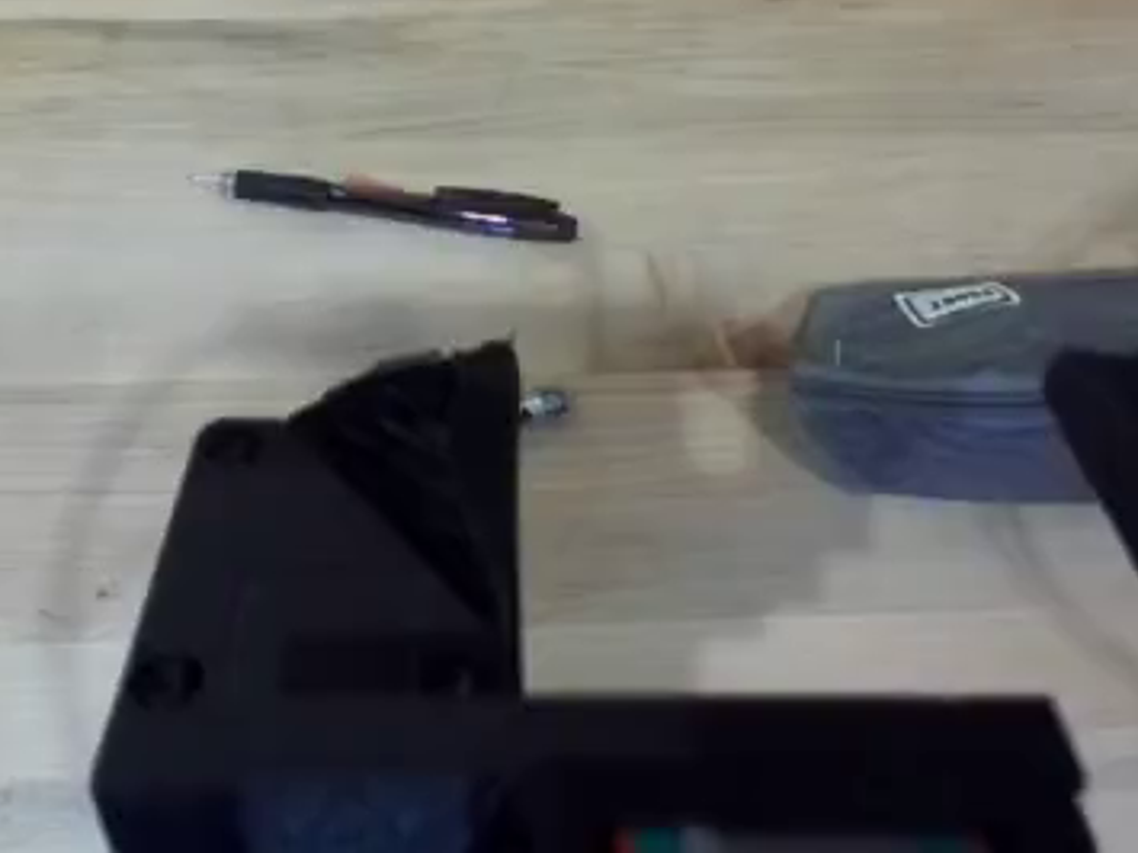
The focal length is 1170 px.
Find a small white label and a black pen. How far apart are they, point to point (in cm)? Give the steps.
Small white label: pixel (928, 306), depth ≈ 40.0 cm
Black pen: pixel (463, 210), depth ≈ 43.3 cm
Gap in the image plane ≈ 16.5 cm
Depth gap = 43.3 - 40.0 = 3.3 cm
Straight-line distance = √(gap in the image plane² + depth gap²) = √(16.5² + 3.3²) = 16.8 cm
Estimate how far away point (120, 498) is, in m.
0.422
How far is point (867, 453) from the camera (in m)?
0.400
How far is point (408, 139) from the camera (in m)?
0.444
